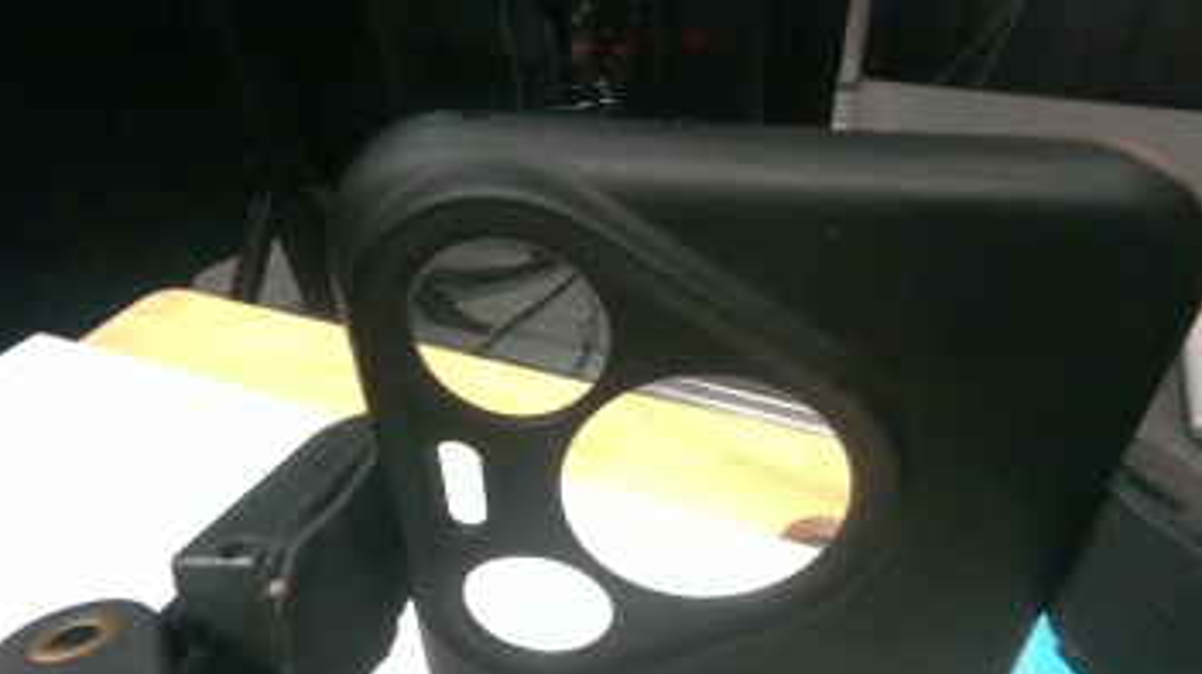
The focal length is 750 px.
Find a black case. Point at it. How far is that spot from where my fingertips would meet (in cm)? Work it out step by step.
Where the fingertips would meet: at (698, 452), depth ~ 11.2 cm
Black case: at (950, 282), depth ~ 6.2 cm
Forward = object depth - fingertip depth = 6.2 - 11.2 = -5.0 cm
Right of the fingertips ~ 1.7 cm
Down from the fingertips ~ -1.7 cm
Distance = sqrt(forward**2 + right**2 + down**2) = sqrt((-5.0)**2 + 1.7**2 + (-1.7)**2) = 5.5 cm
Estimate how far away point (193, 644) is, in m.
0.067
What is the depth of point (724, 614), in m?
0.083
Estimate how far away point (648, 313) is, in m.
0.064
